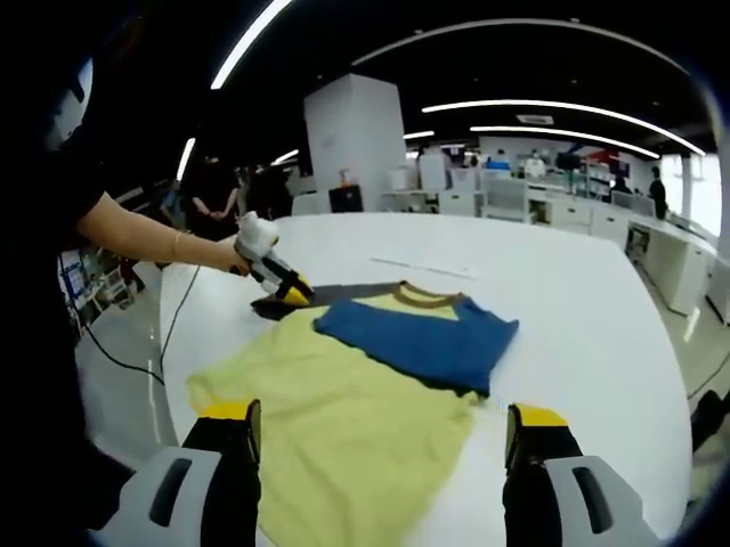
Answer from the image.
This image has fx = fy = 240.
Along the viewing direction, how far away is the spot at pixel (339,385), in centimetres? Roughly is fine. 27 cm
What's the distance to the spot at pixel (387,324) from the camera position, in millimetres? 367 mm
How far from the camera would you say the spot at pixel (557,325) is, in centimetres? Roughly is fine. 30 cm
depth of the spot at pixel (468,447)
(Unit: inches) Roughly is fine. 7 in
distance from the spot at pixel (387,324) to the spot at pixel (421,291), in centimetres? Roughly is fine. 12 cm
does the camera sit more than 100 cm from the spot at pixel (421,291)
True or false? False
